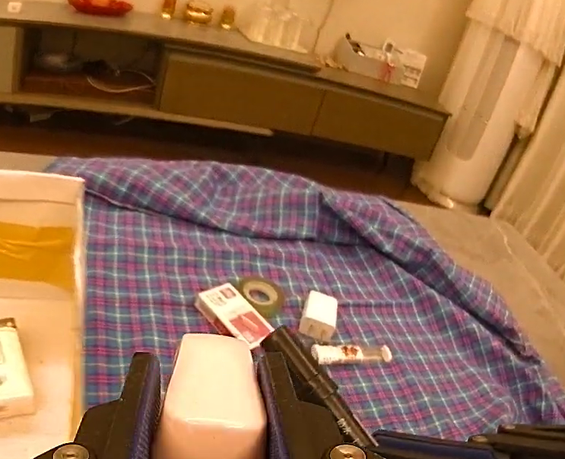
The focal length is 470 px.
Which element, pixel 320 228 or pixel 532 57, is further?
pixel 532 57

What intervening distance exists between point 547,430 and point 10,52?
1.59 meters

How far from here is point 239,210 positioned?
57.3cm

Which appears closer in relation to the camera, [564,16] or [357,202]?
[357,202]

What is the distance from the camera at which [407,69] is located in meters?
1.98

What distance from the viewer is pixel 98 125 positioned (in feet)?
5.43

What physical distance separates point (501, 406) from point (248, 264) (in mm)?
302

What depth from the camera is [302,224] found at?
21.71 inches

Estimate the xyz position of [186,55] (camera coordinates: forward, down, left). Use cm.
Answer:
(143.6, -56.9, 29.7)

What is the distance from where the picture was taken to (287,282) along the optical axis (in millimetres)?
489

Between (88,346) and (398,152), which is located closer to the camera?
(88,346)

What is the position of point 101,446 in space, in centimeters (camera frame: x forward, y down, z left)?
(7.8, 4.2, 3.3)

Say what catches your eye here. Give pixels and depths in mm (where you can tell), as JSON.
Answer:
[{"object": "white stapler", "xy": [210, 417], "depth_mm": 93}, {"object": "white box", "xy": [65, 191], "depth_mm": 307}, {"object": "white charger", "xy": [319, 312], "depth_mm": 434}, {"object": "red-and-white card pack", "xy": [232, 312], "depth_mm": 403}, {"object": "TV cabinet", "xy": [150, 76]}, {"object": "small tube", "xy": [351, 352], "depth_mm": 418}]

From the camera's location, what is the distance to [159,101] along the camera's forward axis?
1.50 meters

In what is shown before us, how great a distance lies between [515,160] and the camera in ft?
6.57

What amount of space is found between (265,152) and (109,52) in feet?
2.38

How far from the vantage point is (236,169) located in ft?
2.09

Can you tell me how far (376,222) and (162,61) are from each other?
1129 millimetres
